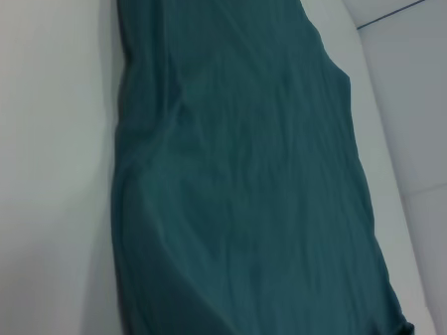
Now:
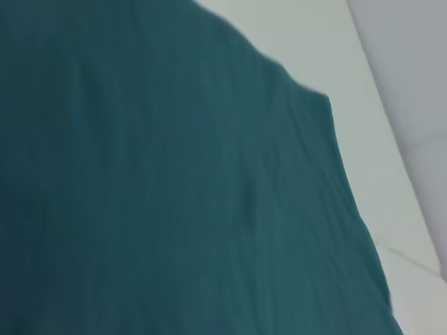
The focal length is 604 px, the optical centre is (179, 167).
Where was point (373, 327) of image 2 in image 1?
[383, 313]
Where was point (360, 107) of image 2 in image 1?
[372, 147]
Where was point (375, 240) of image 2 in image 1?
[382, 252]
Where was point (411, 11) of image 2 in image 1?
[423, 77]
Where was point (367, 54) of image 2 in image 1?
[377, 108]
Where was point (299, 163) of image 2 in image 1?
[335, 163]
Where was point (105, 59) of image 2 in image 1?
[223, 19]
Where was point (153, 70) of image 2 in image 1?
[250, 43]
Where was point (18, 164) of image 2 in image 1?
[178, 63]
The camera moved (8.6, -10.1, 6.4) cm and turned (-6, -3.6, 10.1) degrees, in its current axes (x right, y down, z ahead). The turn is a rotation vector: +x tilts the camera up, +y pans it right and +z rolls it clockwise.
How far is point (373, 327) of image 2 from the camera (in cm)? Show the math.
Same point in image 1: (383, 313)
Lens distortion: small
Without the rotation = (383, 313) rotated by (6, 3.6, -10.1) degrees = (440, 209)
Shift in y = 209 − 327 = -118 px
Pixels from centre = 209 − 167 = 42 px
Depth = (focal length × move down − pixels from centre × move ahead) / shift = (604 × (-10.1) − 42 × 6.4) / (-118) = (-6100.4 − 268.8) / (-118) = -6369.2 / (-118) = 54.0 cm
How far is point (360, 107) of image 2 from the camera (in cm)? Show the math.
Same point in image 1: (372, 147)
Lens distortion: small
Without the rotation = (372, 147) rotated by (6, 3.6, -10.1) degrees = (405, 44)
Shift in y = 44 − 107 = -63 px
Pixels from centre = 44 − 167 = -123 px
Depth = (focal length × move down − pixels from centre × move ahead) / shift = (604 × (-10.1) − (-123) × 6.4) / (-63) = (-6100.4 − (-787.2)) / (-63) = -5313.2 / (-63) = 84.3 cm
